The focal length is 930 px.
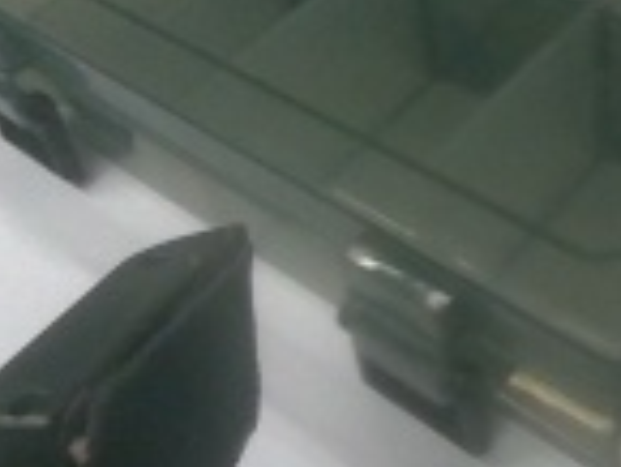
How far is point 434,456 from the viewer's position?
0.541 feet

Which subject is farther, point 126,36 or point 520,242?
point 126,36

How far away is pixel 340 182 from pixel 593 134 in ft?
0.220

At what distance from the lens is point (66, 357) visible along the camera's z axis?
7.4 cm

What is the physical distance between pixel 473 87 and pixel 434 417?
88mm

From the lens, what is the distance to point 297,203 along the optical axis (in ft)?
0.528

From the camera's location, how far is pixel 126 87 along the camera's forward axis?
18.2 cm

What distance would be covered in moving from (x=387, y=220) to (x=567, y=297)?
32mm

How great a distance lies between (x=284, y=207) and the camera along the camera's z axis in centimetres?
16.8

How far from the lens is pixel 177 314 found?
8.0 centimetres

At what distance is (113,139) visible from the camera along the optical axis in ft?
0.699

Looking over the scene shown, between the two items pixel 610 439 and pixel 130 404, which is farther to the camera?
pixel 610 439

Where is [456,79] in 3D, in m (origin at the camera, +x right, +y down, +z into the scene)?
(0.035, -0.037, 0.221)

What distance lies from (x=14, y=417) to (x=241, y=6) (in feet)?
0.606

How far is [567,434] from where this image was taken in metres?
0.149

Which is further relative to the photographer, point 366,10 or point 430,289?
point 366,10

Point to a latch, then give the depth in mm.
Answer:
(413,336), 147 mm

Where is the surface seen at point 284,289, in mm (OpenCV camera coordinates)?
(-4, 11, 197)
